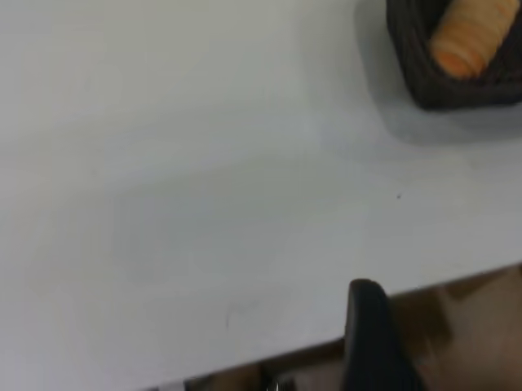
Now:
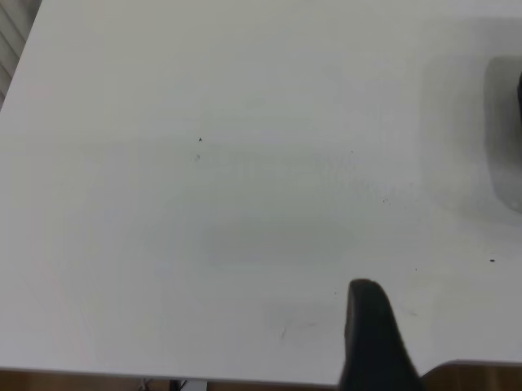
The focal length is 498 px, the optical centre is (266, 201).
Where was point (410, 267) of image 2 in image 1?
[329, 224]
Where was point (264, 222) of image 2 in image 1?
[181, 222]
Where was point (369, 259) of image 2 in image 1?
[289, 228]
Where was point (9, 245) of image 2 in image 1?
out of view
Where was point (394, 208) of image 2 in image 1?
[300, 172]
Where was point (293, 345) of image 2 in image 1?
[240, 332]
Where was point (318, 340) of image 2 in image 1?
[262, 319]
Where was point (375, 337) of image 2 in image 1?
on the gripper
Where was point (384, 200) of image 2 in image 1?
[290, 167]
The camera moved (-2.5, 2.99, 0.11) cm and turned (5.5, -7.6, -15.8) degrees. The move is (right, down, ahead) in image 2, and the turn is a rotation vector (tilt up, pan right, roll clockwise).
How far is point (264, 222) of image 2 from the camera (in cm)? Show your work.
Match in image 1: (181, 222)
Lens distortion: small
Corrected for the turn = (181, 222) rotated by (-5.5, 7.6, 15.8) degrees = (238, 254)
Disparity in y = 254 - 222 = 32 px
Pixels from centre = 254 - 201 = 53 px
Depth = (focal length * move down - pixels from centre * move ahead) / disparity = (498 * 2.99 - 53 * 0.11) / 32 = (1489.02 - 5.83) / 32 = 1483.19 / 32 = 46.3 cm
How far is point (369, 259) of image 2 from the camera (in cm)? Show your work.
Match in image 1: (289, 228)
Lens distortion: small
Corrected for the turn = (289, 228) rotated by (-5.5, 7.6, 15.8) degrees = (341, 291)
Disparity in y = 291 - 259 = 32 px
Pixels from centre = 291 - 201 = 90 px
Depth = (focal length * move down - pixels from centre * move ahead) / disparity = (498 * 2.99 - 90 * 0.11) / 32 = (1489.02 - 9.9) / 32 = 1479.12 / 32 = 46.2 cm
